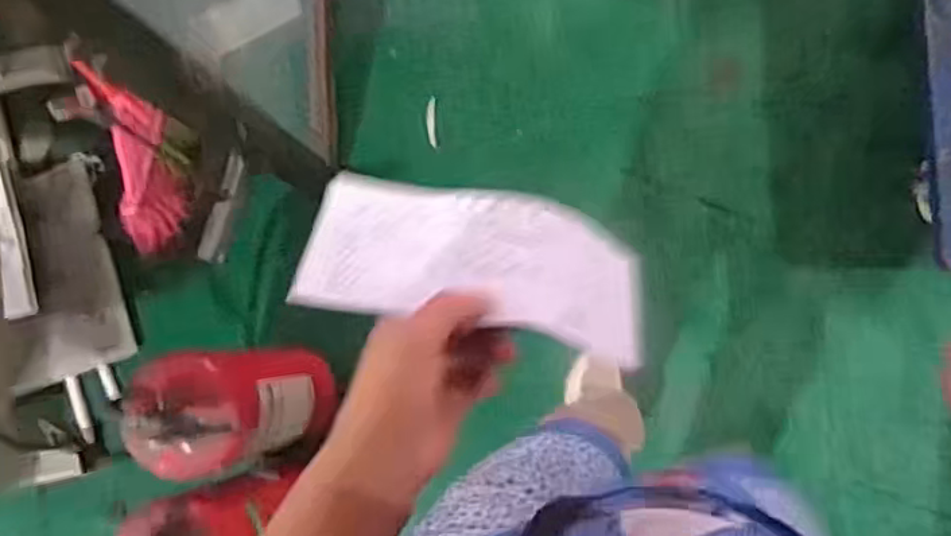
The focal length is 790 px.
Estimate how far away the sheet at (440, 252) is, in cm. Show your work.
Opposite edges: (311, 230), (639, 292)
Physical size ≈ 20.3 cm
Apparent size = √((639 - 311)² + (292 - 230)²) = 334 px
Depth = focal length · physical size / apparent size = 790 · 20.3 / 334 = 48.0 cm
